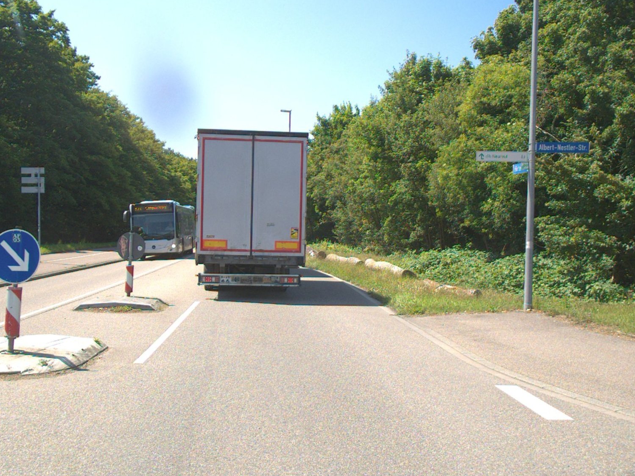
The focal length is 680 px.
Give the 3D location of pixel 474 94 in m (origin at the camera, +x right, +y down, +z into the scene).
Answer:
(5.65, -4.93, 24.90)

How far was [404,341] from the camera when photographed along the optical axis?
1027 centimetres

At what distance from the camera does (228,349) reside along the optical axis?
914 cm

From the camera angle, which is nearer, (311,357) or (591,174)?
(311,357)

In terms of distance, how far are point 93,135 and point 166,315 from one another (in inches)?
1774

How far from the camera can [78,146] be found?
5660 cm

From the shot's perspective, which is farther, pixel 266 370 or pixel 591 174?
pixel 591 174

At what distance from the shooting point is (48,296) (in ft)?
53.0

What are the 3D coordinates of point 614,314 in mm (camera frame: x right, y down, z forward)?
(4906, 1211, 11518)

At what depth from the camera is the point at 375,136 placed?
128 ft

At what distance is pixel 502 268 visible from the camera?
2143cm

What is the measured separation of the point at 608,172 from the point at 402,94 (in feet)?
64.1

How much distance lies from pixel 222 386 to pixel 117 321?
5264 mm

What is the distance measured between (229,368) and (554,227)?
12.3m

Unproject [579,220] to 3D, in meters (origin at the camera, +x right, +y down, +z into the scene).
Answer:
(6.70, -0.43, 17.78)

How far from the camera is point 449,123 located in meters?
27.8

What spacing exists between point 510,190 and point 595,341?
13245mm

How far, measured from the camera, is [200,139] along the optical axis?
1513 cm

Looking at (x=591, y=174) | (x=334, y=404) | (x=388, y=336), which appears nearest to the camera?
(x=334, y=404)

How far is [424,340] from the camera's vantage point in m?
10.4

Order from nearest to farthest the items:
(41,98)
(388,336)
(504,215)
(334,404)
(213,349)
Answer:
1. (334,404)
2. (213,349)
3. (388,336)
4. (504,215)
5. (41,98)

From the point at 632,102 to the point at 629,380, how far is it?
10.1 m

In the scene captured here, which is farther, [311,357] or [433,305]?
[433,305]
